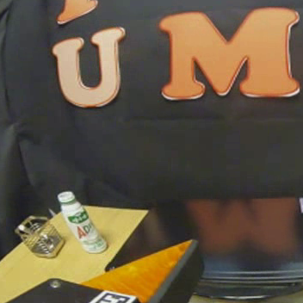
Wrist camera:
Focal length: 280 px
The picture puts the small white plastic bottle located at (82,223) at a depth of sixty-six centimetres.
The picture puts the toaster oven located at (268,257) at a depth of thirty centimetres.
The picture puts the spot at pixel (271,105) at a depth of seventy-six centimetres.
